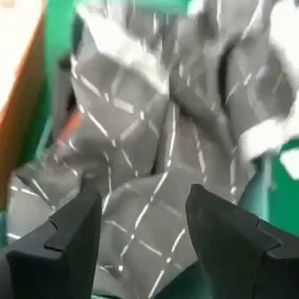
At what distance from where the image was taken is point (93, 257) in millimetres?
85

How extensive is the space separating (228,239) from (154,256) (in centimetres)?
12.4

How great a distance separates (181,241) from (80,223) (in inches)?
5.21

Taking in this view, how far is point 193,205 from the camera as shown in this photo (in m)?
0.097

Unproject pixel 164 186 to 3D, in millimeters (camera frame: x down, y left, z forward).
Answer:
(27, -10, 196)

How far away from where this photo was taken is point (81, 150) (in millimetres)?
199

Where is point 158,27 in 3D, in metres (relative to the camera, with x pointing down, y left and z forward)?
(-0.110, -0.008, 0.244)

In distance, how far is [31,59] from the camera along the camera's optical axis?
0.855ft

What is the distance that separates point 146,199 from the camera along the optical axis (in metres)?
0.194

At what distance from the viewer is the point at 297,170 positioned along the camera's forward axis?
0.367 metres

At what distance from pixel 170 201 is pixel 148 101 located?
0.078m

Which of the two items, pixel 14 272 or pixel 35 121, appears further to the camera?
pixel 35 121

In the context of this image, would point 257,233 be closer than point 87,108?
Yes

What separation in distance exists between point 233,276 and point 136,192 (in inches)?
4.92

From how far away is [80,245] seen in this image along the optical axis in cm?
6.7

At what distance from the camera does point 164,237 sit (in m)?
0.190

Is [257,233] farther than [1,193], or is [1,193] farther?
[1,193]
